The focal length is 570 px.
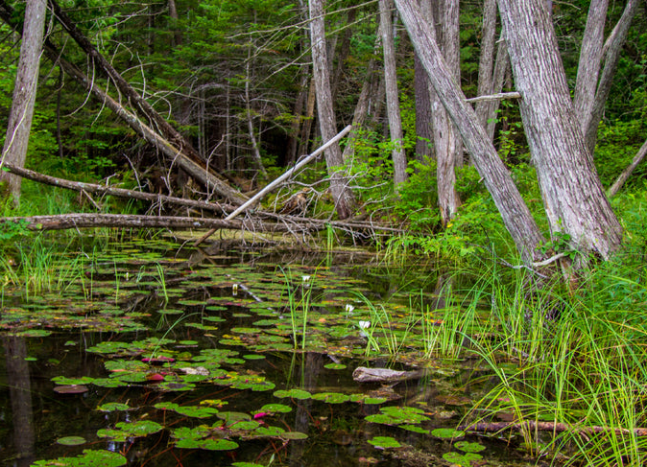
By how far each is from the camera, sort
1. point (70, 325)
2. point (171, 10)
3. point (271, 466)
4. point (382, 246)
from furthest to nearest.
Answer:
point (171, 10) > point (382, 246) > point (70, 325) > point (271, 466)

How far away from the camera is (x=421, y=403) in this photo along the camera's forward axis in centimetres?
310

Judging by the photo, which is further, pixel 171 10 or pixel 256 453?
pixel 171 10

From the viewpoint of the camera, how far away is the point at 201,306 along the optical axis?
16.1 ft

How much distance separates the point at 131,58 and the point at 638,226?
465 inches

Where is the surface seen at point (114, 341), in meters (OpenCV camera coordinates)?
(-1.42, 0.74, 3.74)

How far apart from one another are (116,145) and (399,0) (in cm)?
928

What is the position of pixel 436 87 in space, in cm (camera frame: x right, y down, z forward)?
(94, -123, 487)

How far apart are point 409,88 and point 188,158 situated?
7.84 meters

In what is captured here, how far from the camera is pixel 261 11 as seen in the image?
512 inches

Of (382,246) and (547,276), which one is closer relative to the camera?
(547,276)

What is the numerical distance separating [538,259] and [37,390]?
3.50 meters

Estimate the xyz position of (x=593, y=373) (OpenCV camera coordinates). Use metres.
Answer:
(1.34, 0.70, 2.96)

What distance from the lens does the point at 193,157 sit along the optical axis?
10469mm

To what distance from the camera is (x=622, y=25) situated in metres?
6.97

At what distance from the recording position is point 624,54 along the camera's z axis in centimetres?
1390

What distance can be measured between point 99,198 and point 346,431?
6880mm

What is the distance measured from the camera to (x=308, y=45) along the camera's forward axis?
1136cm

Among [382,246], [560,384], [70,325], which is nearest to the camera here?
[560,384]

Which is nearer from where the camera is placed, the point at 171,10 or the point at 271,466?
the point at 271,466

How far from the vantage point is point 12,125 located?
799 centimetres

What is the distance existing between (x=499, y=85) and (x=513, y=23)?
271 inches

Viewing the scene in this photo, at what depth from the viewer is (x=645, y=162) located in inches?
414
